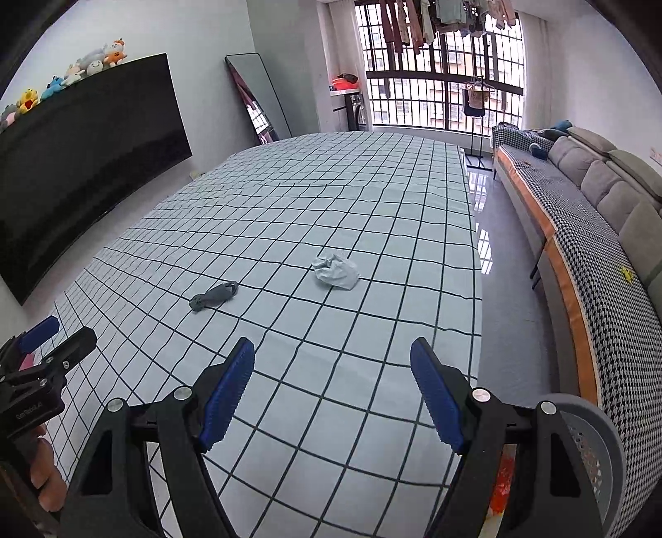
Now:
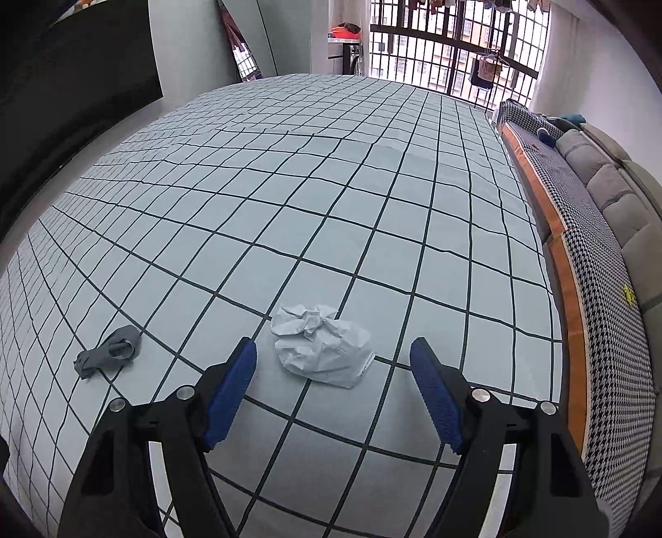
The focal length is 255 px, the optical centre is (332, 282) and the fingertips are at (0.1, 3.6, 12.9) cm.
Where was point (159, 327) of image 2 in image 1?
[249, 281]
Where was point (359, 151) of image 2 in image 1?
[355, 192]
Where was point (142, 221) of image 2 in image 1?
[224, 239]
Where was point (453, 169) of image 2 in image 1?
[415, 193]
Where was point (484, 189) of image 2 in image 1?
[436, 202]
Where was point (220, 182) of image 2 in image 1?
[272, 216]
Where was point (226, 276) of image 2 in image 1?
[286, 256]
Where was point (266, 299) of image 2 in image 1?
[309, 261]
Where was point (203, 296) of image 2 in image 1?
[275, 265]
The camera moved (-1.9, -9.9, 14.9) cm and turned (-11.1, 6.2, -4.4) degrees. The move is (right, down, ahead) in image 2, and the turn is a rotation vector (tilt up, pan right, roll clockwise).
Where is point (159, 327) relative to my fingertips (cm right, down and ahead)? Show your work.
Same point in image 1: (249, 281)
Lens distortion: too large to triangulate
Depth by eye ≈ 13.8 cm
Right of the camera ≈ -11.4 cm
Down from the camera ≈ 3.0 cm
From the fingertips = (right, down, depth) − fingertips = (-11.4, 3.0, 13.8) − (0.1, 3.6, 12.9) = (-11.5, -0.6, 0.9) cm
Between the fingers? no
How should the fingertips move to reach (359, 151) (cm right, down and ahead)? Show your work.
Same point in image 1: (355, 192)
Lens distortion: large, but it mostly cancels out here
Without the rotation = (355, 192) rotated by (11.1, -6.2, 4.4) degrees = (338, 134)
Shift in x = 338 − 359 = -21 px
Pixels from centre = 338 − 332 = 6 px
Depth = (focal length × move right − pixels from centre × move ahead) / shift = (255 × (-1.9) − 6 × 14.9) / (-21) = (-484.5 − 89.4) / (-21) = -573.9 / (-21) = 27.3 cm
Right of the camera ≈ 3.2 cm
Down from the camera ≈ -15.6 cm
From the fingertips = (right, down, depth) − fingertips = (3.2, -15.6, 27.3) − (0.1, 3.6, 12.9) = (3.1, -19.2, 14.4) cm
Between the fingers? no
